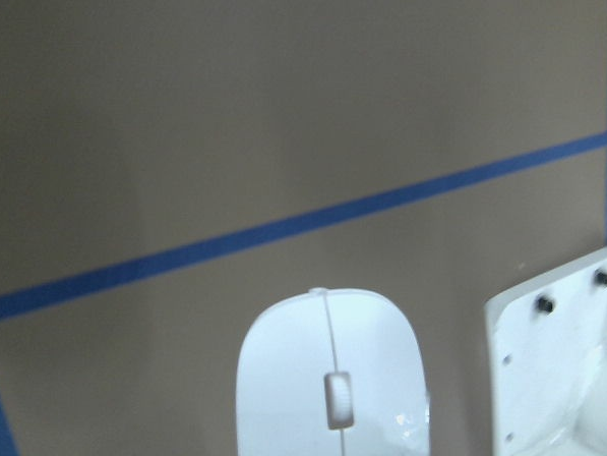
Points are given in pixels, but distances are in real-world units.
A straight line from the point at (267,418) to the point at (16,336) would be 128 millimeters long.
A straight line from the point at (452,387) to the point at (226,60) would be 242 millimeters long.
A straight line from the point at (66,301) to the point at (514,309) would be 274 millimeters long.
Between the point at (15,118) and the point at (514,309), the one lying at greater depth is the point at (514,309).
